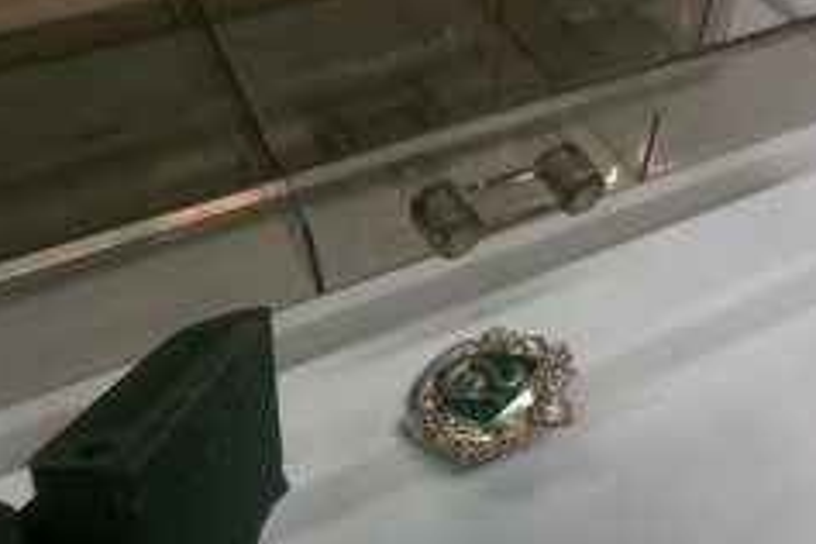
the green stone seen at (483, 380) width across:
0.8 in
